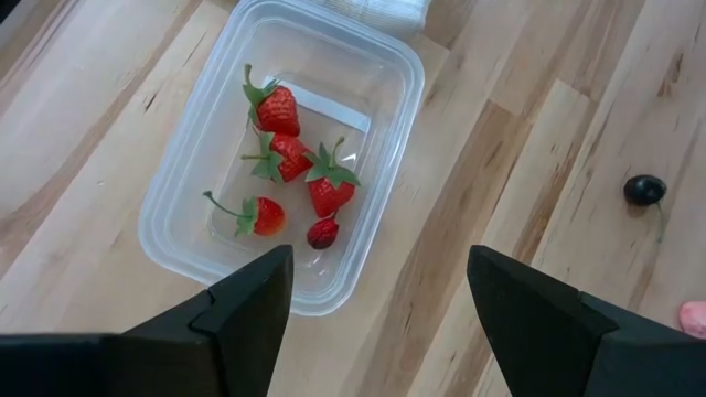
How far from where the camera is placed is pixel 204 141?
8.38 inches

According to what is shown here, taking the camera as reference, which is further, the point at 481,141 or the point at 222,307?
the point at 481,141

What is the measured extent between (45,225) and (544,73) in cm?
38.4

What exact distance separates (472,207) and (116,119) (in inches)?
10.29

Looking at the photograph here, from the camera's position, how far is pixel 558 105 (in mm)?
294

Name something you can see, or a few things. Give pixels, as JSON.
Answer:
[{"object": "clear rounded tupperware", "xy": [189, 189]}]

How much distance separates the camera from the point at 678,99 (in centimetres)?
31.3

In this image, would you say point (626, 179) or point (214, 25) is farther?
point (626, 179)

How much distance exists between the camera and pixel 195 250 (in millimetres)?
238

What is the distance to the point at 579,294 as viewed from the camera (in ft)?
0.241

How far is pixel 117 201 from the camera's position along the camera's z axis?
0.772 feet

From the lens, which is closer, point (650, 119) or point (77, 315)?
point (77, 315)

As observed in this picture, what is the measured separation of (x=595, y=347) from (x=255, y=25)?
235 millimetres

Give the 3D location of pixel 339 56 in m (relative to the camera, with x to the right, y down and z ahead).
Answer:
(-0.012, -0.110, 0.271)

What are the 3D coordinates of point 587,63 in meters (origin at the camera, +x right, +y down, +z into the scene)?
(0.199, -0.119, 0.304)

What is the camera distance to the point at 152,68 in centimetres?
24.9

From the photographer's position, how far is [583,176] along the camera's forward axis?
0.949ft

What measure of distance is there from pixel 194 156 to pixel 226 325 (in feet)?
0.558
